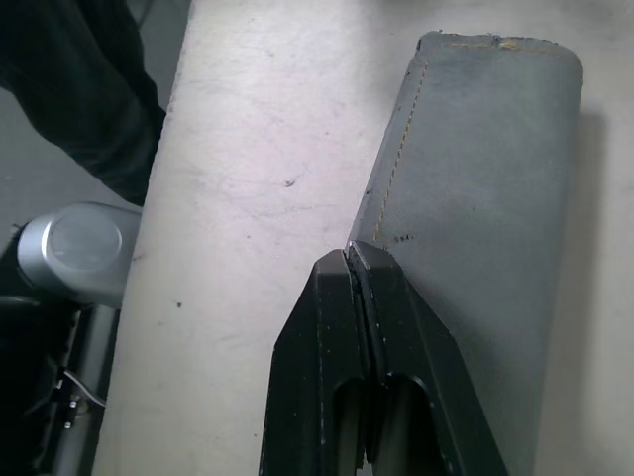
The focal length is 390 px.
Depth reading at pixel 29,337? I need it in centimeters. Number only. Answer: 30.3
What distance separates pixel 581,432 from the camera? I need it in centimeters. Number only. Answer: 10.2
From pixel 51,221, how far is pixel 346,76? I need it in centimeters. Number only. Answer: 29.1
